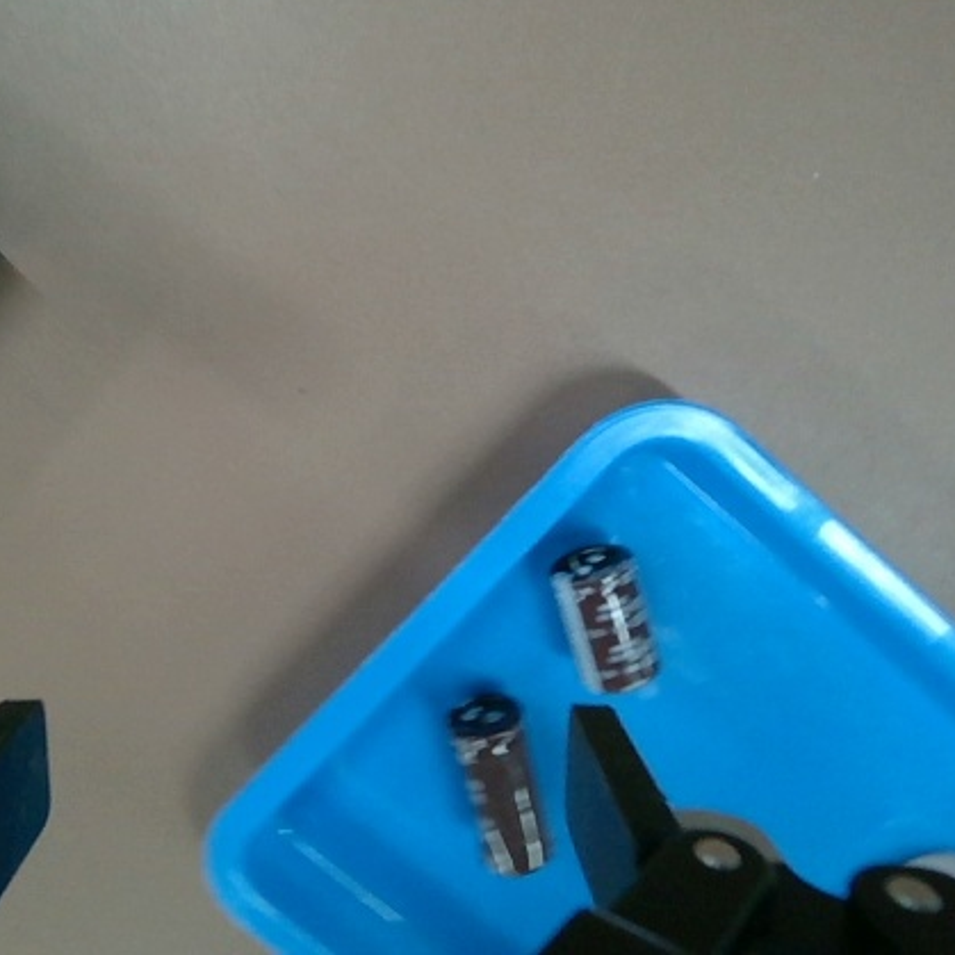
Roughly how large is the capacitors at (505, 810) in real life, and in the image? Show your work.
Actual span ≈ 6.7 cm
Edges: (479, 696), (520, 877)
Span in the image = sqrt((520 - 479)^2 + (877 - 696)^2) = 186 px
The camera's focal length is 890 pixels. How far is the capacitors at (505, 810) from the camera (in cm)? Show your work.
Distance = focal length * actual span / span in the image = 890 * 6.7 / 186 = 32.1 cm
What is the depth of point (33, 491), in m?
0.342
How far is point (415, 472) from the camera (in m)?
0.333
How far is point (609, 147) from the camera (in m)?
0.306
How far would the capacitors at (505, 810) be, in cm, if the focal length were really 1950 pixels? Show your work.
Distance = focal length * actual span / span in the image = 1950 * 6.7 / 186 = 70.2 cm
